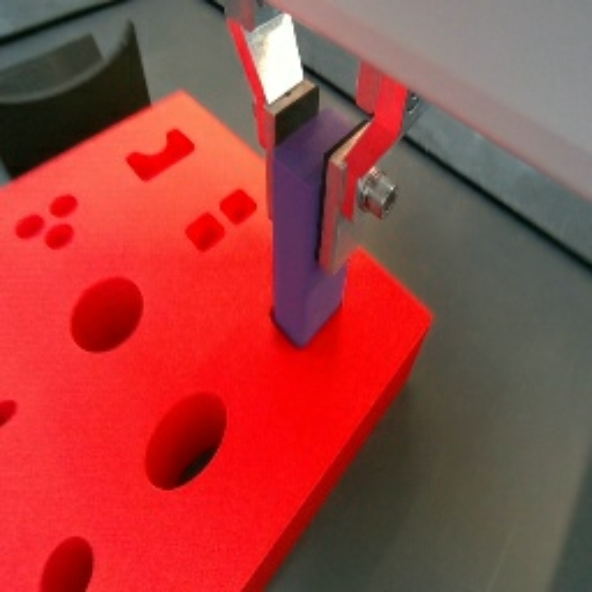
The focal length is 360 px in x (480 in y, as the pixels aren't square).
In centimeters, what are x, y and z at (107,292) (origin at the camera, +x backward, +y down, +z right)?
(-19.5, -0.2, -9.8)

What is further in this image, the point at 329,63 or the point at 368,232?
the point at 329,63

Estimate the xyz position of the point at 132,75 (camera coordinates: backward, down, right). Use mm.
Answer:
(-296, -138, -129)

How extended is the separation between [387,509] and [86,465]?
0.475 ft

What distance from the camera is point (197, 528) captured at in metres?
0.14

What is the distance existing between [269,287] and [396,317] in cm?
6.7

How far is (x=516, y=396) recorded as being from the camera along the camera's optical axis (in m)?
0.22

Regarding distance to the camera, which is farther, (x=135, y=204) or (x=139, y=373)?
(x=135, y=204)

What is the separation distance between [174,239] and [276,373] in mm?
87

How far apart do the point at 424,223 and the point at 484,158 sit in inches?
2.95

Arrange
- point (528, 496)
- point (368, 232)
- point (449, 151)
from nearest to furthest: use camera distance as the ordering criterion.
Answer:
1. point (528, 496)
2. point (368, 232)
3. point (449, 151)

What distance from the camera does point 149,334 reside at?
6.97 inches

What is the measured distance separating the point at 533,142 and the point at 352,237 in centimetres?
7.6

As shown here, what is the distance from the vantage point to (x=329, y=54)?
1.259ft

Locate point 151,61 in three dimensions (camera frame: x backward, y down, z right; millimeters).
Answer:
(-404, -200, -155)

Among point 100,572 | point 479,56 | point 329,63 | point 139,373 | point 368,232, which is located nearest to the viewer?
point 479,56

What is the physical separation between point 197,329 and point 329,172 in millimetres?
95

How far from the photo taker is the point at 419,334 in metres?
0.18

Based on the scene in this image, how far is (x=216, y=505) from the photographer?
0.464 feet

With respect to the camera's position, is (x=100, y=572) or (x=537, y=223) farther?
(x=537, y=223)

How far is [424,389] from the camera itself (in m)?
0.22

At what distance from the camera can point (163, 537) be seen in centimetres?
13.5

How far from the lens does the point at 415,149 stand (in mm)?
340
